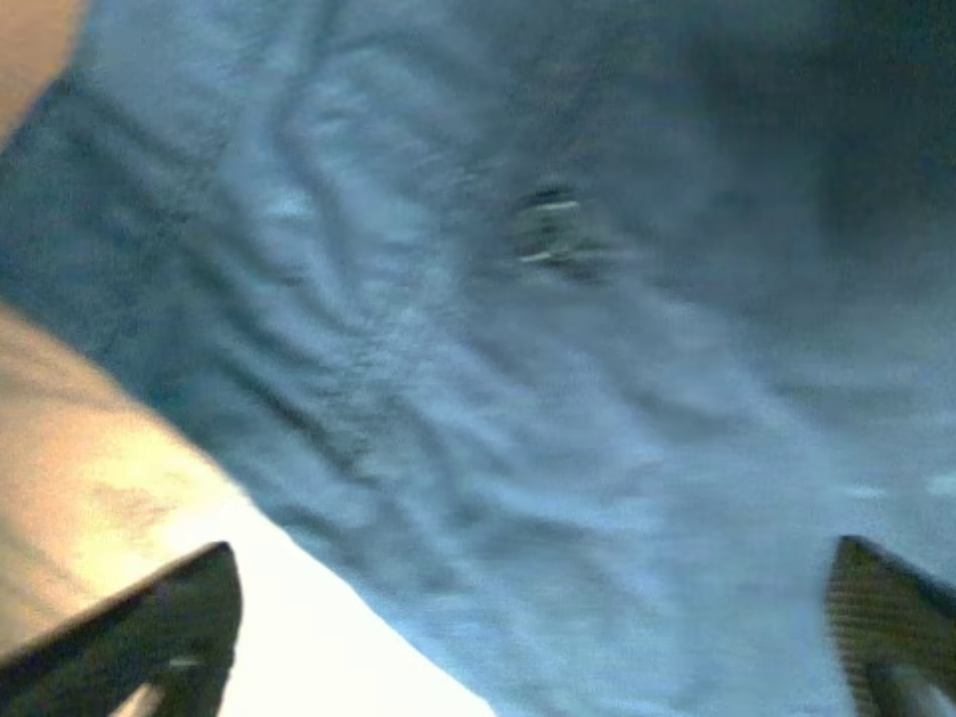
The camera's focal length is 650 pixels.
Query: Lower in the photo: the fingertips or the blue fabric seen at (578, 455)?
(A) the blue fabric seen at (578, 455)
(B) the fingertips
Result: B
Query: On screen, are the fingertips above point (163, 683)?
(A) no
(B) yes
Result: B
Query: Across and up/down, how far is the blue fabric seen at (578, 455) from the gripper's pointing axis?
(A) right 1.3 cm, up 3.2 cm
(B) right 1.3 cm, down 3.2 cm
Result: B
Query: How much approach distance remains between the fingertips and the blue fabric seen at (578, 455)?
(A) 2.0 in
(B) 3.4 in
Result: B
